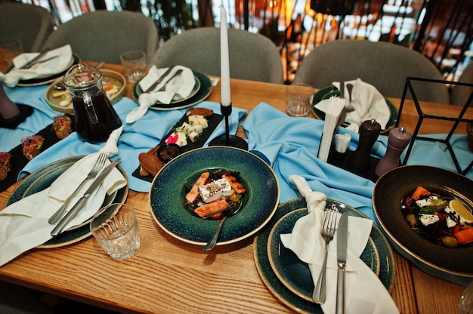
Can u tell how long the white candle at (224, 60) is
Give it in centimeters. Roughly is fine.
22 cm, roughly.

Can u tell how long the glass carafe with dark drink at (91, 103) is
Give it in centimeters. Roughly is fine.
20 cm, roughly.

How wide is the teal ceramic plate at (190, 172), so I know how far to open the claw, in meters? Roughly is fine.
I'd say 0.28 m.

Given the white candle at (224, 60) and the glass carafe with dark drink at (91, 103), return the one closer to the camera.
The white candle is closest.

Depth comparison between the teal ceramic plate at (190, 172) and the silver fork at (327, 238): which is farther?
The teal ceramic plate is further.

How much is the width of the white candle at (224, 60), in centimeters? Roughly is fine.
It's about 2 cm across.

